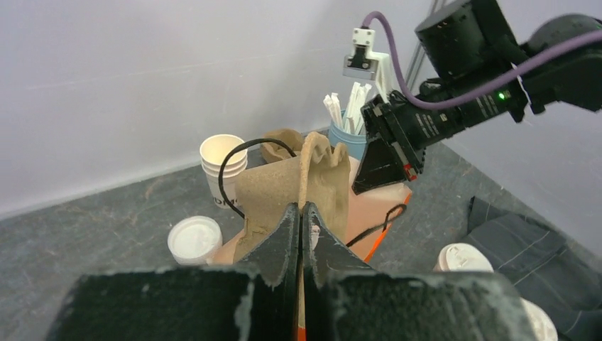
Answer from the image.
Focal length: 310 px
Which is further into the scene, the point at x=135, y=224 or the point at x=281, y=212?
The point at x=135, y=224.
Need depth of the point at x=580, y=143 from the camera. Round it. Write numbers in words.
Sixty-nine centimetres.
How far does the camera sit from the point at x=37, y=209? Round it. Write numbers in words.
Sixty-one centimetres.
